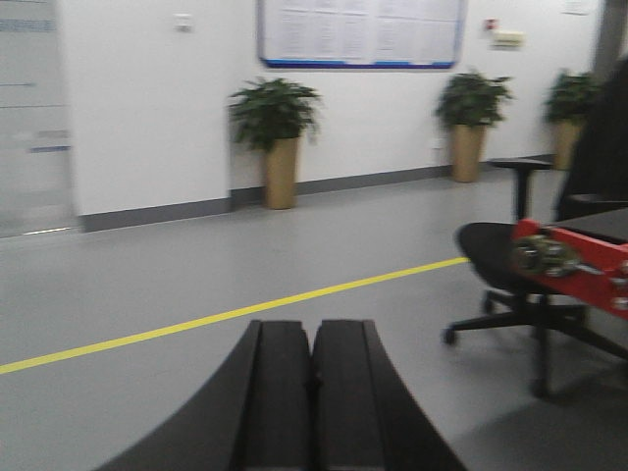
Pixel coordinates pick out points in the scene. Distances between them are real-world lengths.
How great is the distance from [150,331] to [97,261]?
89.7 cm

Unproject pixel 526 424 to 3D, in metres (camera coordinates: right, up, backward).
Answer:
(0.653, -0.609, -1.425)

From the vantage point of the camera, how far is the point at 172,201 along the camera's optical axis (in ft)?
11.046

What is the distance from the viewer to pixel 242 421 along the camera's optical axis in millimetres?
80

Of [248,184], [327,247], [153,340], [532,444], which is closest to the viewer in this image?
[532,444]

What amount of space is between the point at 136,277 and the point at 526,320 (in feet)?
5.757

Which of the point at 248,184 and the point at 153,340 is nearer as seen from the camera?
the point at 153,340

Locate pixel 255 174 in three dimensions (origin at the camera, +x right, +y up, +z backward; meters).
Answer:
(-0.335, 0.298, -3.509)

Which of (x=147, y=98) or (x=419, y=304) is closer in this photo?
(x=419, y=304)

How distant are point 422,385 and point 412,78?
8.836 ft

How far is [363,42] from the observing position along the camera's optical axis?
345.8cm

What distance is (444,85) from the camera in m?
3.895

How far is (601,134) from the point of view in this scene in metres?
1.361

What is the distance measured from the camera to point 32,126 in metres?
2.959

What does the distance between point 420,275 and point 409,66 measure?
1892 mm

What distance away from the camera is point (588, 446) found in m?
1.336

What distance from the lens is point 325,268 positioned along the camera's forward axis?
250.7cm

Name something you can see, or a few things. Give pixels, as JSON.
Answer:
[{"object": "black office chair", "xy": [510, 265]}]
